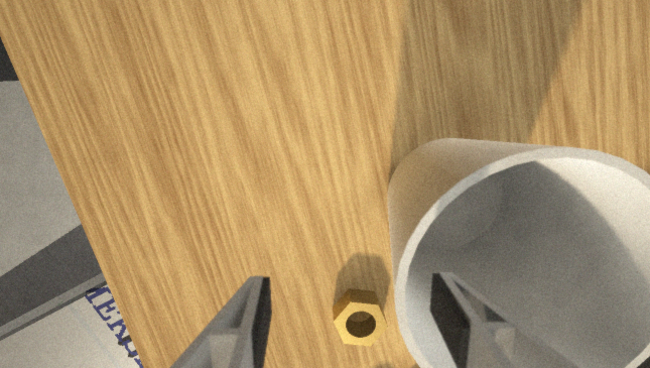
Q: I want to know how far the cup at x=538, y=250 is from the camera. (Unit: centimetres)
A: 17.5
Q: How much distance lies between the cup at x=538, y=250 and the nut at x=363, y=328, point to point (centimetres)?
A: 10.1
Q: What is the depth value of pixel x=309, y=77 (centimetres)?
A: 18.8
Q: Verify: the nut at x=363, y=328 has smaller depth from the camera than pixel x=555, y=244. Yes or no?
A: No.
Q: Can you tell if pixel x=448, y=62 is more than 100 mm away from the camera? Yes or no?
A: Yes.
